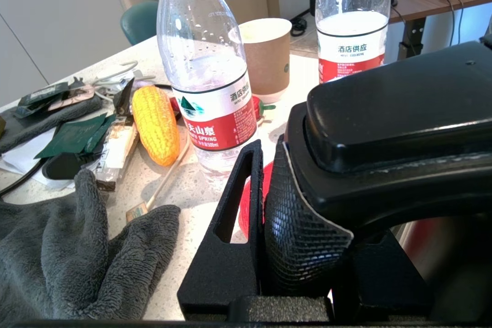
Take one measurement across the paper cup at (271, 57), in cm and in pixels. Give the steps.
Actual size ≈ 10.6 cm
Endpoints: (263, 18), (279, 96)
Size in pixels = √((279 - 263)² + (96 - 18)²) = 80 px
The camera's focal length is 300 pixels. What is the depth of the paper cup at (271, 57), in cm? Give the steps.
Distance = focal length × actual size / size in pixels = 300 × 10.6 / 80 = 39.8 cm
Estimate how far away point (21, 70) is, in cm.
136.1
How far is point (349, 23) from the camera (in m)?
0.25
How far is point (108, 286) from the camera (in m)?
0.21
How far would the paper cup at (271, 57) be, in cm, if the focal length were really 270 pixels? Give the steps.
Distance = focal length × actual size / size in pixels = 270 × 10.6 / 80 = 35.8 cm
